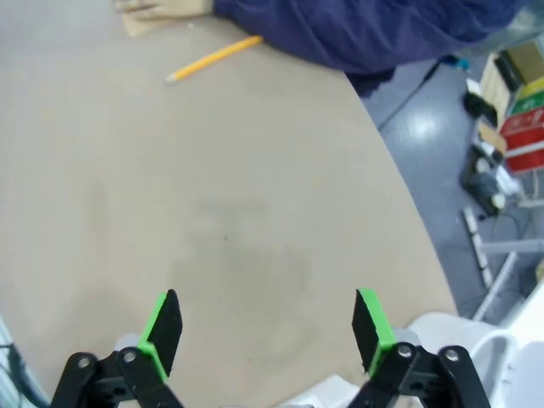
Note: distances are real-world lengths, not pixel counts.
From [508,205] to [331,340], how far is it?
74.40 inches

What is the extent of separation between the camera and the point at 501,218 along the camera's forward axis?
1.551 meters

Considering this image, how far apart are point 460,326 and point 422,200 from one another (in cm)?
122.0

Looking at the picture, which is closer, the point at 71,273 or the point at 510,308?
the point at 71,273

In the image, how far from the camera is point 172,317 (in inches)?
4.80

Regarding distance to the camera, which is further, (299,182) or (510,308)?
(510,308)

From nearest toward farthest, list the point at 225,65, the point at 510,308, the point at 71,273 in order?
the point at 71,273 < the point at 225,65 < the point at 510,308

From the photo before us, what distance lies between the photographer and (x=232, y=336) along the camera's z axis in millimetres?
348

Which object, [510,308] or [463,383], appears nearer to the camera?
[463,383]

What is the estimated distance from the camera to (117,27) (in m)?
0.339

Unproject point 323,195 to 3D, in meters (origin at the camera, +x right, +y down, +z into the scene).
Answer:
(0.064, -0.020, 0.383)

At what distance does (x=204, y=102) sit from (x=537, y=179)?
2.397m

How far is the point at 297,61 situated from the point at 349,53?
7.2 centimetres

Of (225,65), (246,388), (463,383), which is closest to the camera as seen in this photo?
(463,383)

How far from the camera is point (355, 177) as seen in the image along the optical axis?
0.394 meters

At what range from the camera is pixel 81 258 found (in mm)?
318

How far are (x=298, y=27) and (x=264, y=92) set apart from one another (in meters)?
0.095

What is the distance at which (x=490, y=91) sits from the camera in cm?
155.4

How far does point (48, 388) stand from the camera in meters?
0.289

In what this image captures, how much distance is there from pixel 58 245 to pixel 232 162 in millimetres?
241

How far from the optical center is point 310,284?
0.371 m

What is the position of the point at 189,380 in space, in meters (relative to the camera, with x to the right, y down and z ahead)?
(-0.103, 0.209, 0.332)

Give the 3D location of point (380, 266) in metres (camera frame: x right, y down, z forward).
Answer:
(0.145, 0.074, 0.393)
